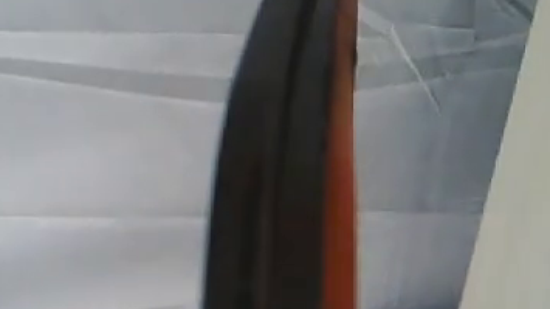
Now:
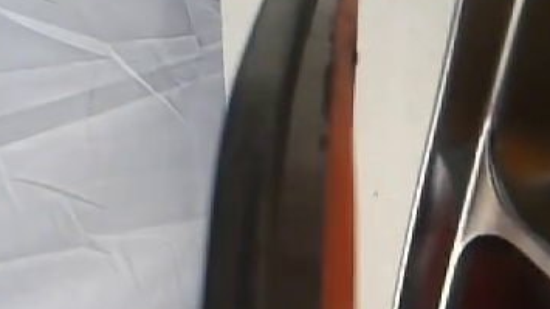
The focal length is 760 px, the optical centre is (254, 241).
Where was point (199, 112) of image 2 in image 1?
[455, 107]
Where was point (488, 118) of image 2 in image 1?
out of view
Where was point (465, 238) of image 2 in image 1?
out of view
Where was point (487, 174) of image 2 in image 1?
out of view
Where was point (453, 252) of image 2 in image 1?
out of view
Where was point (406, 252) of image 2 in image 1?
out of view
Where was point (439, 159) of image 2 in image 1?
out of view
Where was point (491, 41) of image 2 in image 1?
out of view
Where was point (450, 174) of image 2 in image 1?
out of view
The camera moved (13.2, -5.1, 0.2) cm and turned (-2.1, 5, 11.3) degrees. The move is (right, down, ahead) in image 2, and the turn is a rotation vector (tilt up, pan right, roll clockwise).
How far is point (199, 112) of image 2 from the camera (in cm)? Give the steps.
Same point in image 1: (455, 107)
Lens distortion: small
Corrected for the turn = (455, 107) rotated by (2.1, -5, -11.3) degrees = (355, 51)
Shift in x = 355 - 199 = 156 px
Pixels from centre = 355 - 254 = 101 px
Depth = (focal length · move right - pixels from centre · move ahead) / shift = (760 · 13.2 - 101 · 0.2) / 156 = (10032 - 20.2) / 156 = 10011.8 / 156 = 64.2 cm
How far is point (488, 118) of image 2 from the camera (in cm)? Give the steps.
Same point in image 1: out of view, so can't triangulate
Depth by eye ≈ 19.1 cm
